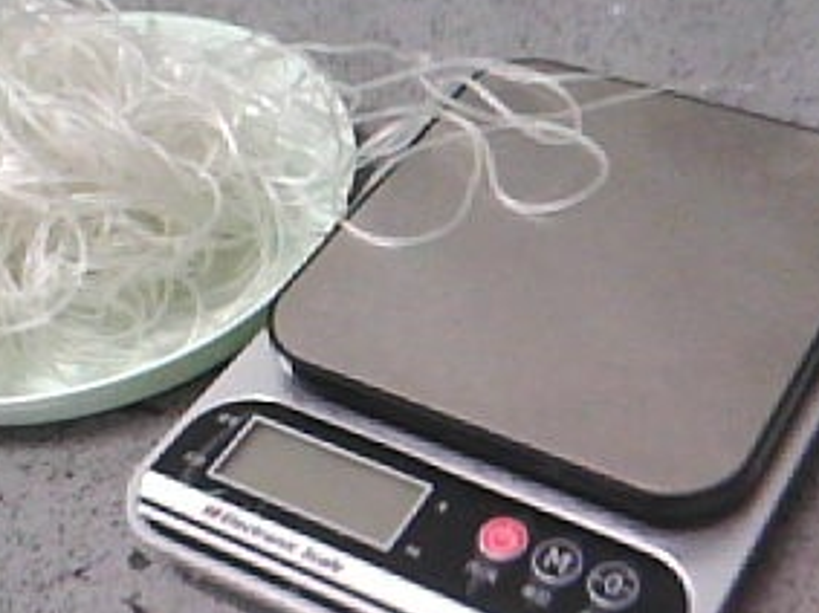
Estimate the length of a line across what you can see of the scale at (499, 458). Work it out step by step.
True size ≈ 14.1 cm
Edges: (320, 249), (783, 493)
Apparent size = √((783 − 320)² + (493 − 249)²) = 523 px
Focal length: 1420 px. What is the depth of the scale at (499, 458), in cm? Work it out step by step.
Distance from the camera = focal length × true size ÷ apparent size = 1420 × 14.1 ÷ 523 = 38.3 cm
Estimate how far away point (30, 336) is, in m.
0.393
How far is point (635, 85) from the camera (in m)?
0.431
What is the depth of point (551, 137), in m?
0.417
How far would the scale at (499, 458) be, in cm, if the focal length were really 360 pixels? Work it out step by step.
Distance from the camera = focal length × true size ÷ apparent size = 360 × 14.1 ÷ 523 = 9.7 cm
